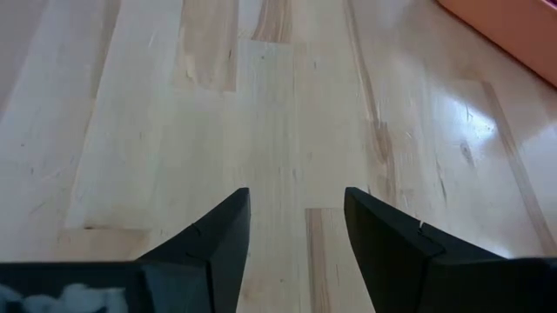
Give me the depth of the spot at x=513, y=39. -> 24.3 centimeters
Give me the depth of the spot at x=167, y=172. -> 16.5 centimeters
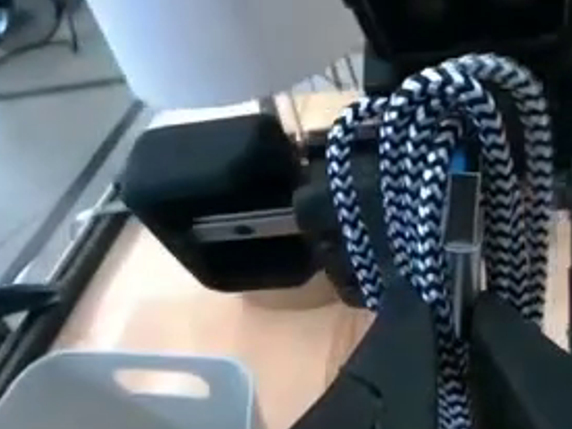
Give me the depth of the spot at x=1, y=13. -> 362.3 centimeters
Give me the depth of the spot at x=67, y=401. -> 40.4 centimeters
